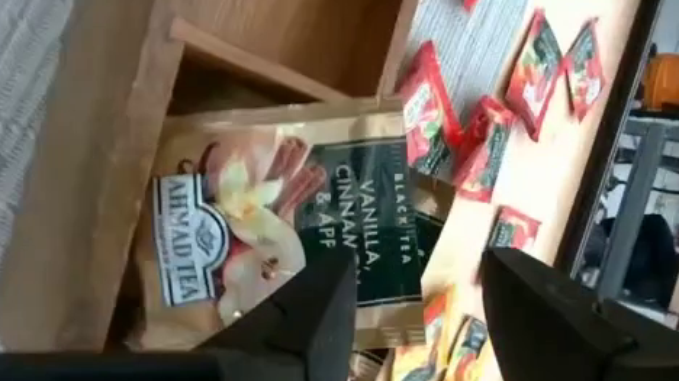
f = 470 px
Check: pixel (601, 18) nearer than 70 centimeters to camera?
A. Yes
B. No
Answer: A
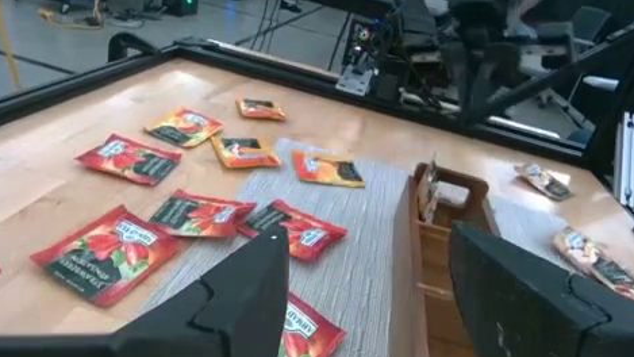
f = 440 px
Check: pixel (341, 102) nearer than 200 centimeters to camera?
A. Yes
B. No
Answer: A
